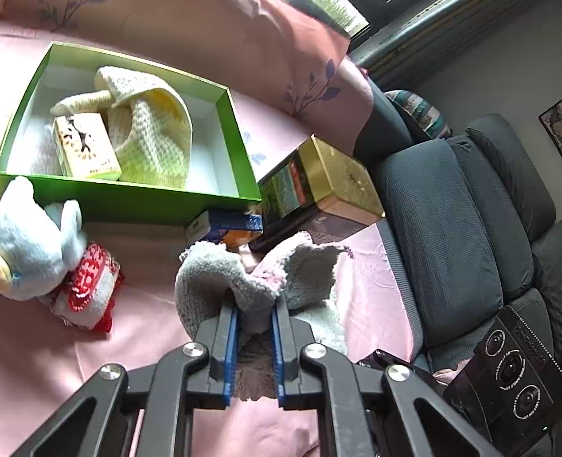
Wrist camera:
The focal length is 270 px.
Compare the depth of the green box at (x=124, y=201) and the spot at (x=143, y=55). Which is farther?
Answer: It's the spot at (x=143, y=55).
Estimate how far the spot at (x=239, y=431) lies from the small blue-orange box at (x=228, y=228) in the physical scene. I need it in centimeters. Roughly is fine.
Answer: That's roughly 21 centimeters.
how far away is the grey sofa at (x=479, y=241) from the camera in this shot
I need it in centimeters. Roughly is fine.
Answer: I'd estimate 75 centimeters.
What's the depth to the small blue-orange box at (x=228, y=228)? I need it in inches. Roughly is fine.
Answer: It's 11 inches away.
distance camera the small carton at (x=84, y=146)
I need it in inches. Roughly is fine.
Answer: That's 7 inches.
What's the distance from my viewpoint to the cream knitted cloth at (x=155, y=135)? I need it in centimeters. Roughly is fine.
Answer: It's 25 centimeters away.
